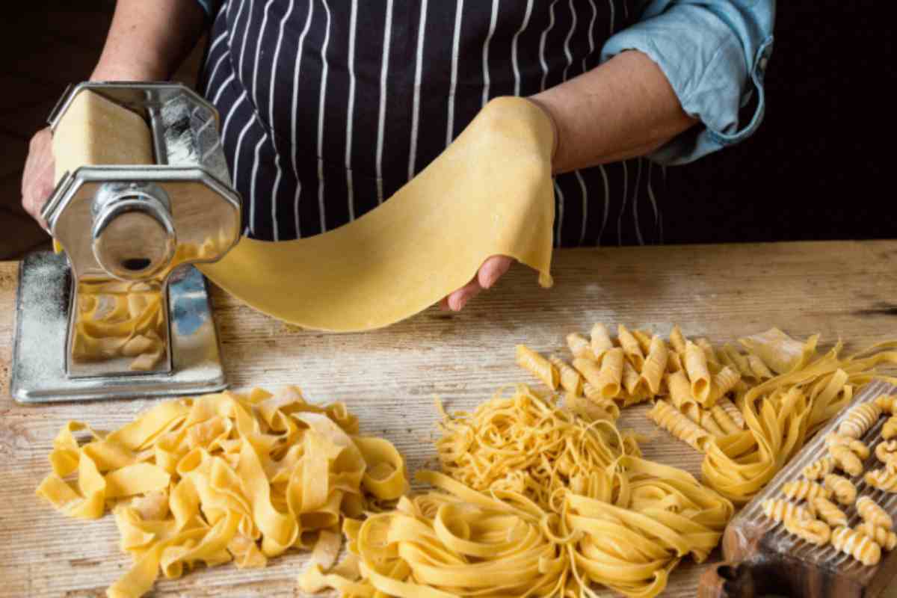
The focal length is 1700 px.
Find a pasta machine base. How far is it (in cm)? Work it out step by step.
Pixel: (53, 333)
Opposite edges: (17, 331), (220, 350)
Size in the image = √((220 - 17)² + (350 - 331)²) = 204 px
True size ≈ 12.5 cm
Distance from the camera = focal length × true size / size in the image = 1700 × 12.5 / 204 = 104.2 cm
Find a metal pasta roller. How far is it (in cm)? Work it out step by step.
Pixel: (128, 260)
Opposite edges: (90, 397), (179, 85)
Size in the image = √((179 - 90)² + (397 - 85)²) = 324 px
True size ≈ 19.2 cm
Distance from the camera = focal length × true size / size in the image = 1700 × 19.2 / 324 = 100.7 cm
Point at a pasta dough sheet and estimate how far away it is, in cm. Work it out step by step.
Pixel: (380, 239)
Opposite edges: (57, 171), (549, 229)
Size in the image = √((549 - 57)² + (229 - 171)²) = 495 px
True size ≈ 31.3 cm
Distance from the camera = focal length × true size / size in the image = 1700 × 31.3 / 495 = 107.5 cm
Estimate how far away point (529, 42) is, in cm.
114.9
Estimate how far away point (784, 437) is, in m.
1.019
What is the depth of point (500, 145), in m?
1.056
